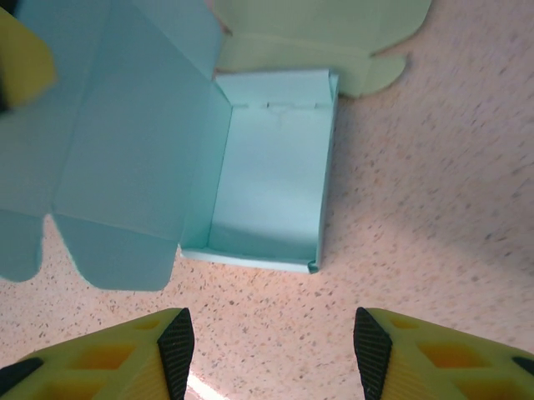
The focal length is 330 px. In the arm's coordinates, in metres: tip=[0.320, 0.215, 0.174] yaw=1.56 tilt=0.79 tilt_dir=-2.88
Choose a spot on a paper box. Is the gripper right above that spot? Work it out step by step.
Paper box: pixel (148, 157)
Going straight down, the gripper lands at: (328, 310)
Error right in the picture ~ -0.098 m
Error up in the picture ~ 0.094 m
Picture right, in the arm's axes = (cos(yaw), sin(yaw)) = (cos(1.56), sin(1.56)) = (0.011, 1.000)
Picture up, in the arm's axes = (-sin(yaw), cos(yaw)) = (-1.000, 0.011)
Move = error right * picture right + error up * picture up = -0.098 * (0.011, 1.000) + 0.094 * (-1.000, 0.011) = (-0.095, -0.097) m
Target = tip + move = (0.320, 0.215) + (-0.095, -0.097) = (0.225, 0.118) m
Distance to move = sqrt((-0.095)**2 + (-0.097)**2) = 0.136 m
Lined up (within 0.02 m)? 0.136 >= 0.02, so no
